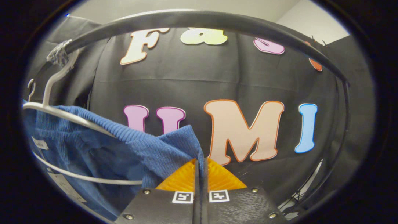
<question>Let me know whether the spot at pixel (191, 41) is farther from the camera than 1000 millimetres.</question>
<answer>no</answer>
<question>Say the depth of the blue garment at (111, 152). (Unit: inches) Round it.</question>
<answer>Roughly 6 inches.</answer>
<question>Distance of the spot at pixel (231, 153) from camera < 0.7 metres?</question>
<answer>yes</answer>
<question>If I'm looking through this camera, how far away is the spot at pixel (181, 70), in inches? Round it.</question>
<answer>The depth is 19 inches.</answer>
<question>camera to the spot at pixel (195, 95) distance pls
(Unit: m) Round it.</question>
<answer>Looks like 0.47 metres.</answer>
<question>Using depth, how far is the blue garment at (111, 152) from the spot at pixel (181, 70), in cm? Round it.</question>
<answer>About 45 centimetres apart.</answer>
